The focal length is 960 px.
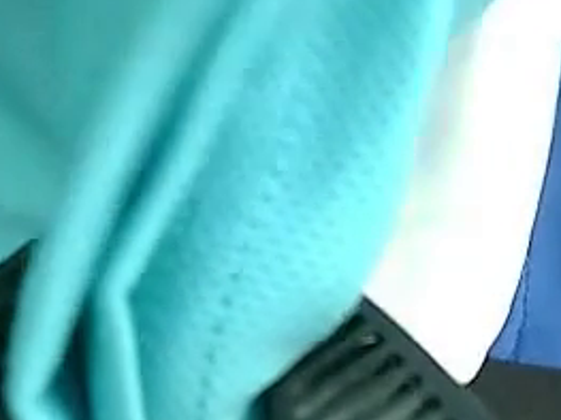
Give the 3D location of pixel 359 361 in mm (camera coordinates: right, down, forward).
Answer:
(8, 15, 102)

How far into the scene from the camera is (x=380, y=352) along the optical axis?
103 millimetres

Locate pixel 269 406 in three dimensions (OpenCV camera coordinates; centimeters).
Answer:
(-0.1, 1.9, 9.7)

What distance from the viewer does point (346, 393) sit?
3.84 inches

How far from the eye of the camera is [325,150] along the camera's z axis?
0.313 feet

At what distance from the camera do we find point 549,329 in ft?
0.656

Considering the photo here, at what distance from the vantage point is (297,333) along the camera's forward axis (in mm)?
98

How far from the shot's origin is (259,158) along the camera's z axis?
0.308 feet

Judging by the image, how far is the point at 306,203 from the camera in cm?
9.5

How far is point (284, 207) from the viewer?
0.095 metres

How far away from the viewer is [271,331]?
3.80 inches

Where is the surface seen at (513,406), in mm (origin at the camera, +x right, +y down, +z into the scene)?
(62, 52, 268)
